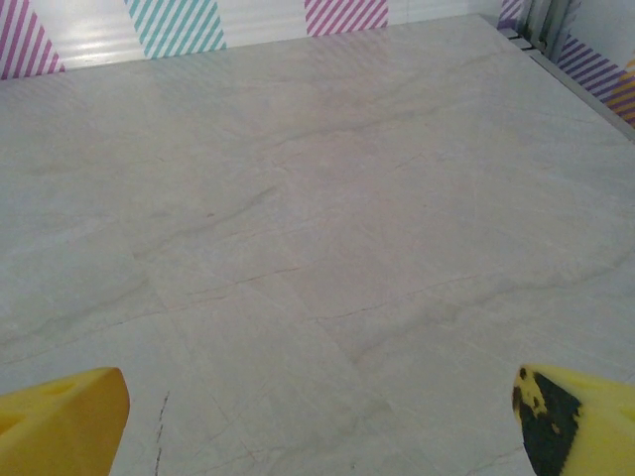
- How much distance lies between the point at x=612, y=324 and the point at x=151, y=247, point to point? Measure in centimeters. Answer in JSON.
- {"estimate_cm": 23.7}
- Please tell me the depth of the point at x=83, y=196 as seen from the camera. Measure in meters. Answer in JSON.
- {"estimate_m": 0.265}
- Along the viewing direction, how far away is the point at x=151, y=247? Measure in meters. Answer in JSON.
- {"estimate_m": 0.228}
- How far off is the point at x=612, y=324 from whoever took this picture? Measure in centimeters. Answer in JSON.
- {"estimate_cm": 17.2}
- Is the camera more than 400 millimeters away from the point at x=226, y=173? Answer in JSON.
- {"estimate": false}
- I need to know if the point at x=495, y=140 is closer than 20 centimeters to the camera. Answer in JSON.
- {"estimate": false}
